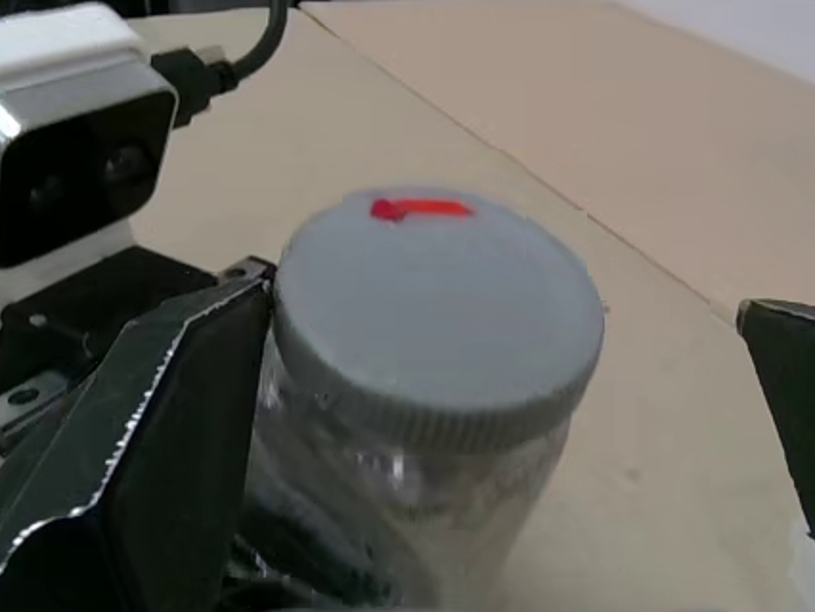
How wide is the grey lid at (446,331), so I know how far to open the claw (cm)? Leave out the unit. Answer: 4.5
